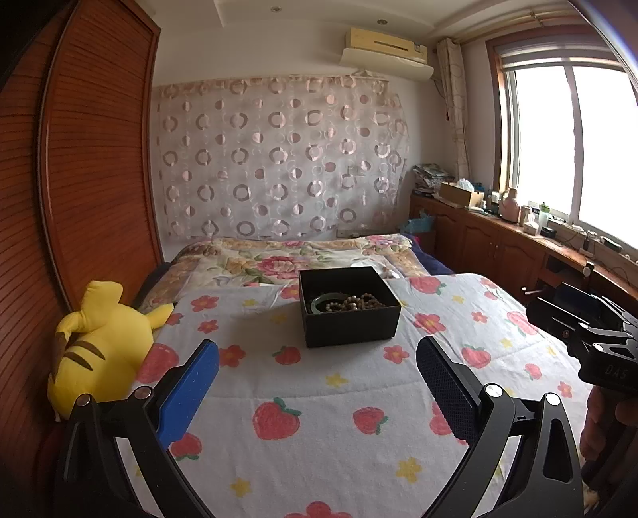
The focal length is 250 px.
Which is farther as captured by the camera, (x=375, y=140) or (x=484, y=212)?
(x=375, y=140)

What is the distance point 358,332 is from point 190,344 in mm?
242

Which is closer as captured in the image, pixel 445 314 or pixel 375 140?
pixel 445 314

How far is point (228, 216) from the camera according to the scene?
201.8 cm

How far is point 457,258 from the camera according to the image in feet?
5.515

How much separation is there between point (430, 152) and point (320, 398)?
2.536 meters

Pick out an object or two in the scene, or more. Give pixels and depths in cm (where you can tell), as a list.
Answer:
- window [566,139]
- air conditioner [384,44]
- yellow plush toy [100,343]
- floral quilt [288,259]: 128.2 cm
- pale green bangle [326,299]
- wooden wardrobe [91,160]

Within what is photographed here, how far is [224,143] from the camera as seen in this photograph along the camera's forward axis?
1.750 meters

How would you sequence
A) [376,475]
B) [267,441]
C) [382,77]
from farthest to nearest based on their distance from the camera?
[382,77] > [267,441] > [376,475]

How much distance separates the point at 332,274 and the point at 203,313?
0.761 ft

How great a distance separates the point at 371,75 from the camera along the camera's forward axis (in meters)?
1.681

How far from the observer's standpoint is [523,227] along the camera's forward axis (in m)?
1.201

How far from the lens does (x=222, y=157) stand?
5.905 ft

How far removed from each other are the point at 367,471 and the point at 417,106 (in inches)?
103.44

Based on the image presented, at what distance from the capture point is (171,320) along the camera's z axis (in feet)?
1.174

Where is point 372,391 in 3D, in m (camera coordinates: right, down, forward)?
(0.061, 0.136, 0.251)

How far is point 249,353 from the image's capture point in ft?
1.008

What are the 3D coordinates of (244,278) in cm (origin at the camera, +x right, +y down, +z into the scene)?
(-33.3, 3.1, 106.5)
